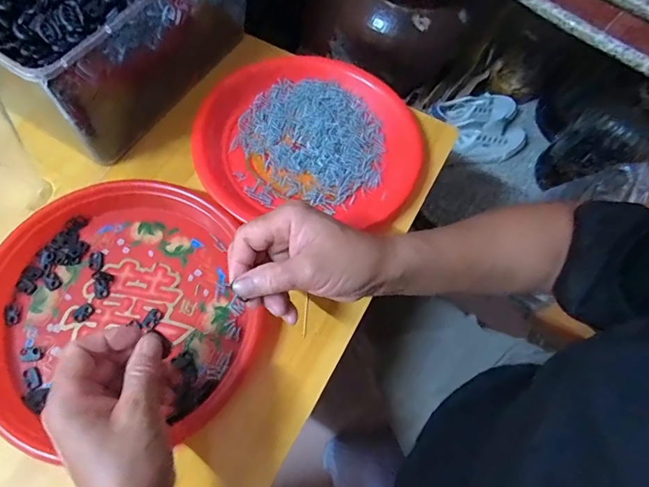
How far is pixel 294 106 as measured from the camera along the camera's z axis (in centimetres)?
47.3

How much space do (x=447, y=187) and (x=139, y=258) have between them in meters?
0.834

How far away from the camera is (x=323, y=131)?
0.455 metres

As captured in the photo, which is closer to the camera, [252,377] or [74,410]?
[74,410]

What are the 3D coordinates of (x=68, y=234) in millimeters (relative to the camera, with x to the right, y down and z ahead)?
(-242, -9, 371)

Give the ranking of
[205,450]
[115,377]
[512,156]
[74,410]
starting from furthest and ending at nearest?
[512,156]
[205,450]
[115,377]
[74,410]

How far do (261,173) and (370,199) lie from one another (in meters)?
0.115

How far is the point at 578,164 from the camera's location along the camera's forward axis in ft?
3.008

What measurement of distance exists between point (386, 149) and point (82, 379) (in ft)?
1.179

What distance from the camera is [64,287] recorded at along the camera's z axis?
0.353m

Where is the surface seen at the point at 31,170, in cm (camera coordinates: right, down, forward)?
(-30.2, -7.5, 40.1)

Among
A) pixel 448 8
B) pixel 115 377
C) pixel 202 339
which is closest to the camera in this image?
pixel 115 377

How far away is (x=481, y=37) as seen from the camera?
97.9 centimetres

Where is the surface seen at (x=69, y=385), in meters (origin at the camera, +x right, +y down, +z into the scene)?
(-0.148, 0.082, 0.227)

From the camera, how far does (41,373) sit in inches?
12.55

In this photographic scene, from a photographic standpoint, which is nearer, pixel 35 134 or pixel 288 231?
pixel 288 231

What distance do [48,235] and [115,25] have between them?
8.10 inches

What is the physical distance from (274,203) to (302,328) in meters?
0.130

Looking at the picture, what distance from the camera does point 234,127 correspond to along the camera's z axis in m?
0.454

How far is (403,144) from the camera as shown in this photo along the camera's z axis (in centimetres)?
46.7

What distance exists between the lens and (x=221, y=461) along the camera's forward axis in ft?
1.038

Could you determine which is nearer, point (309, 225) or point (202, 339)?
point (309, 225)

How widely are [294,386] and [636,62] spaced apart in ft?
1.713
